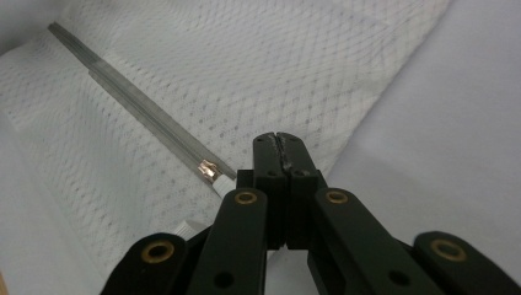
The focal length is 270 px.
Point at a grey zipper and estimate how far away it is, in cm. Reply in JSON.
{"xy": [183, 144], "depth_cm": 15.6}
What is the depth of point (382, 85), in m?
0.14
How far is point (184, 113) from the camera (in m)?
0.17
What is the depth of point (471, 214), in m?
0.10
